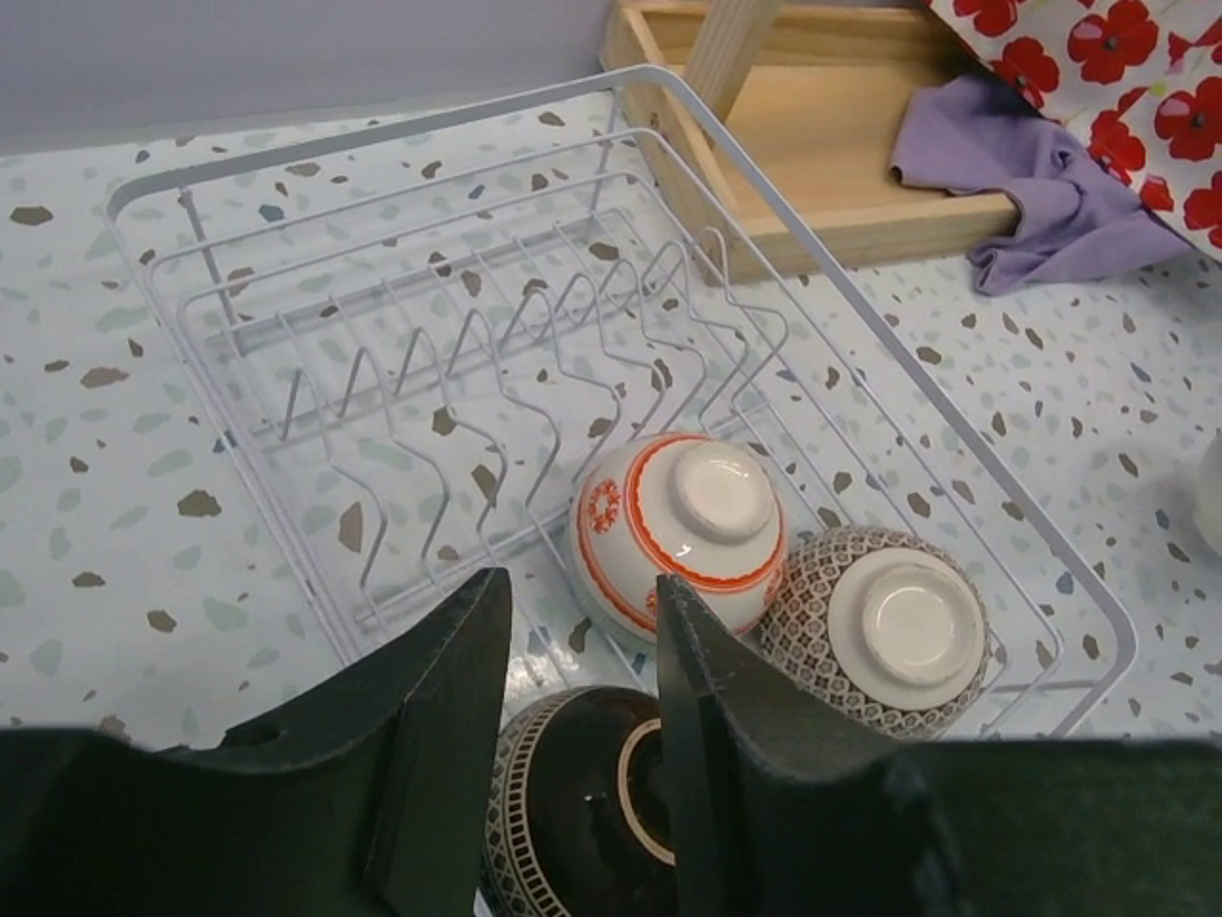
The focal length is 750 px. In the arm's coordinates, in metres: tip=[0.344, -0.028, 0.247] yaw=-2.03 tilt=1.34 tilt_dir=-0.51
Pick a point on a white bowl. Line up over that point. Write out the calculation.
White bowl: at (684, 505)
Spot straight below the gripper: (484, 746)
Offset right in the picture ~ 0.072 m
Offset up in the picture ~ 0.090 m
Picture right, in the arm's axes = (cos(yaw), sin(yaw)) = (cos(-2.03), sin(-2.03)) = (-0.443, -0.896)
Picture up, in the arm's axes = (-sin(yaw), cos(yaw)) = (0.896, -0.443)
Move = offset right * picture right + offset up * picture up = 0.072 * (-0.443, -0.896) + 0.090 * (0.896, -0.443) = (0.049, -0.104) m
Target = tip + move = (0.344, -0.028) + (0.049, -0.104) = (0.393, -0.132) m
Length of the move = sqrt(0.049**2 + (-0.104)**2) = 0.115 m
Lined up already (within 0.02 m)? 0.115 >= 0.02, so no
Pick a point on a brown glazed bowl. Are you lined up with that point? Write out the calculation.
Brown glazed bowl: at (579, 822)
Spot straight below the gripper: (484, 746)
Offset right in the picture ~ 0.030 m
Offset up in the picture ~ -0.036 m
Picture right, in the arm's axes = (cos(yaw), sin(yaw)) = (cos(-2.03), sin(-2.03)) = (-0.443, -0.896)
Picture up, in the arm's axes = (-sin(yaw), cos(yaw)) = (0.896, -0.443)
Move = offset right * picture right + offset up * picture up = 0.030 * (-0.443, -0.896) + (-0.036) * (0.896, -0.443) = (-0.046, -0.011) m
Target = tip + move = (0.344, -0.028) + (-0.046, -0.011) = (0.298, -0.039) m
Length of the move = sqrt((-0.046)**2 + (-0.011)**2) = 0.047 m
Lined up (within 0.02 m)? 0.047 >= 0.02, so no
